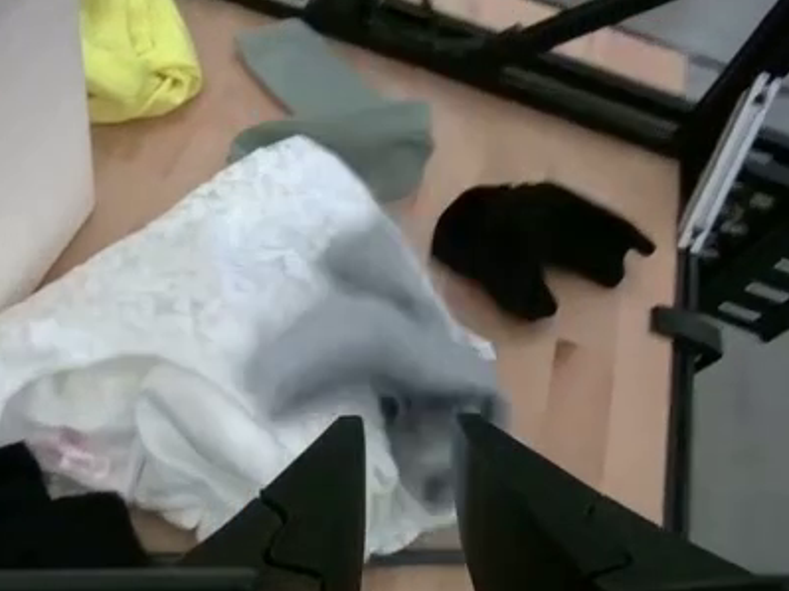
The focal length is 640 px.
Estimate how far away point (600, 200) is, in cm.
58.4
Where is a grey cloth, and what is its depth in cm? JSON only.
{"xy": [370, 129], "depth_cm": 51.7}
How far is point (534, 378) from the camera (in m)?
0.475
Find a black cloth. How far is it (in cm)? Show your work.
Position in the image: (517, 230)
Opposite edges: (495, 301), (576, 194)
Size in pixels = √((576 − 495)² + (301 − 194)²) = 134 px
Real size ≈ 10.5 cm
Depth = focal length × real size ÷ size in pixels = 640 × 10.5 ÷ 134 = 50.1 cm
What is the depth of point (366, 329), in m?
0.372
